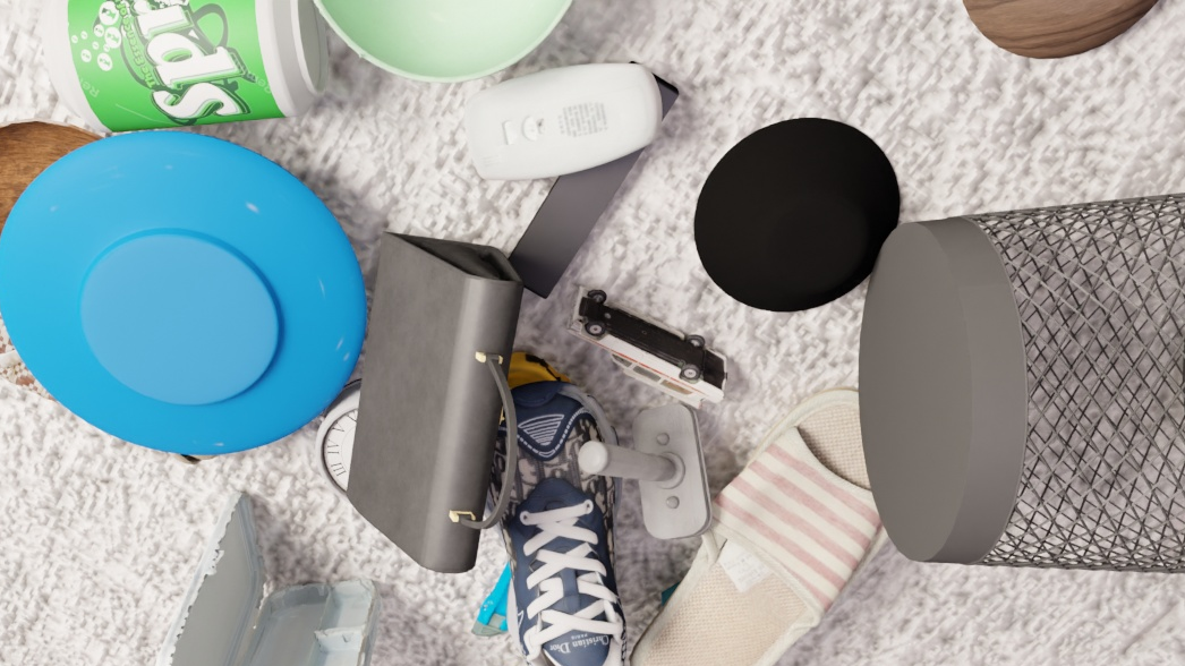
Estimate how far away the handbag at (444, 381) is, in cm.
58.7
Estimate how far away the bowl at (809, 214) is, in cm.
62.1
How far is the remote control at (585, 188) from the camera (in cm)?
63.7
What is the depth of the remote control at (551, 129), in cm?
60.3
